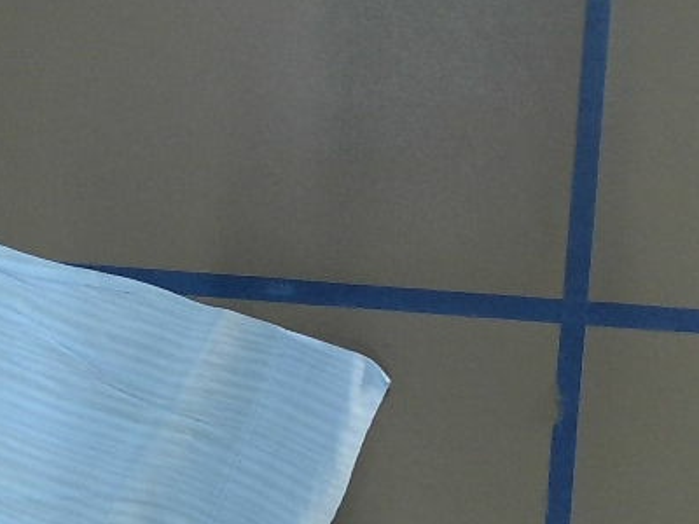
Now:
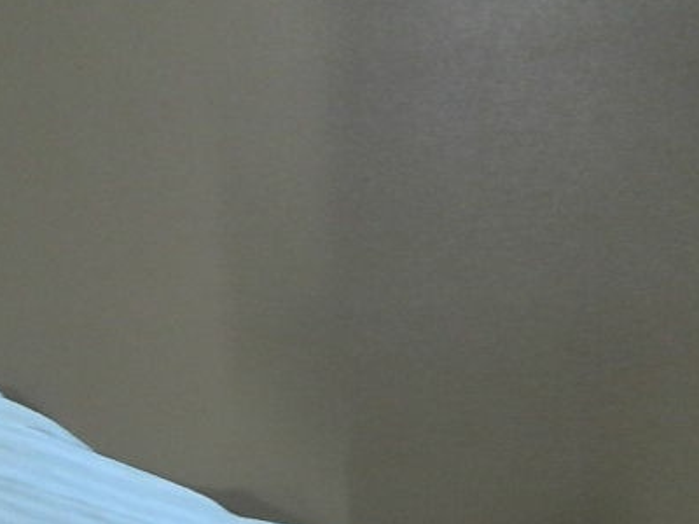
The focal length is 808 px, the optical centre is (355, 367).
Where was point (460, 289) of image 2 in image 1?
[139, 83]
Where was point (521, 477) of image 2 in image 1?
[163, 220]
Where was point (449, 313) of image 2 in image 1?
[130, 100]
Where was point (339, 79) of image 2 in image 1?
out of view
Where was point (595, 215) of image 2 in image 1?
[237, 45]
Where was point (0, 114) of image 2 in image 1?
out of view
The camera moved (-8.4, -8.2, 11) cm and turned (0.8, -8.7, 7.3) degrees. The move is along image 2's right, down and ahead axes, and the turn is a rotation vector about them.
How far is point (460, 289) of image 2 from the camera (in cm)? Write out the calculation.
In image 1: (139, 83)
Lens distortion: small
Without the rotation = (139, 83) rotated by (-0.8, 8.7, -7.3) degrees = (235, 125)
Shift in x = 235 − 460 = -225 px
Pixels from centre = 235 − 355 = -120 px
Depth = (focal length × move right − pixels from centre × move ahead) / shift = (808 × (-8.4) − (-120) × 11) / (-225) = (-6787.2 − (-1320)) / (-225) = -5467.2 / (-225) = 24.3 cm
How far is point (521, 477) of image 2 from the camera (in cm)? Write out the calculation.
In image 1: (163, 220)
Lens distortion: small
Without the rotation = (163, 220) rotated by (-0.8, 8.7, -7.3) degrees = (273, 252)
Shift in x = 273 − 521 = -248 px
Pixels from centre = 273 − 355 = -82 px
Depth = (focal length × move right − pixels from centre × move ahead) / shift = (808 × (-8.4) − (-82) × 11) / (-248) = (-6787.2 − (-902)) / (-248) = -5885.2 / (-248) = 23.7 cm
